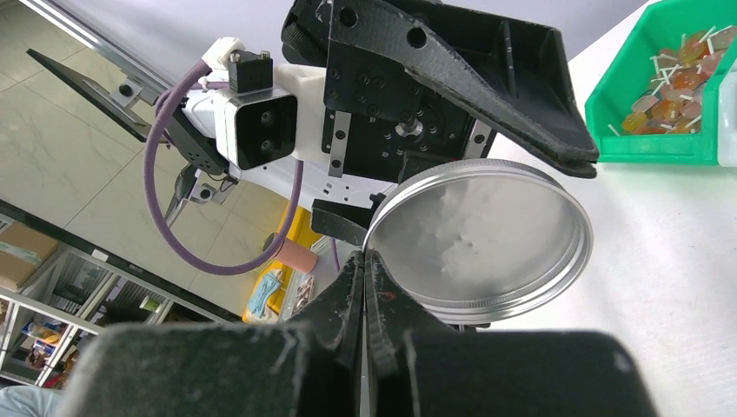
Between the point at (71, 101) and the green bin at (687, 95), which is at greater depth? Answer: point at (71, 101)
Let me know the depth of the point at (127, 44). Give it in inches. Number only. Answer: 30.2
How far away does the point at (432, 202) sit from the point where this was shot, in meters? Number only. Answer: 0.137
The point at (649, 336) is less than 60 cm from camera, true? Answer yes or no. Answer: yes
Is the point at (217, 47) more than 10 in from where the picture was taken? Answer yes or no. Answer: no
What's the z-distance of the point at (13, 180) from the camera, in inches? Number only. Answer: 92.7
